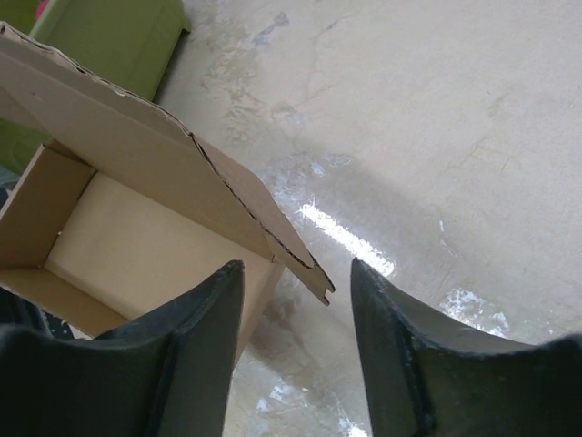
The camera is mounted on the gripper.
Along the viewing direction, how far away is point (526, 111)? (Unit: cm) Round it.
~29 cm.

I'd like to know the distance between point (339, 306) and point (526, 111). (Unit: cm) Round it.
~22 cm.

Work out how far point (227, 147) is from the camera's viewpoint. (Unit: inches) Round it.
~16 in.

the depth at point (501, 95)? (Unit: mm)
~300 mm.

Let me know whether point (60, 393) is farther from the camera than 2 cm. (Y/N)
Y.

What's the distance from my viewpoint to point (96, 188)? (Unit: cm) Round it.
~28 cm.

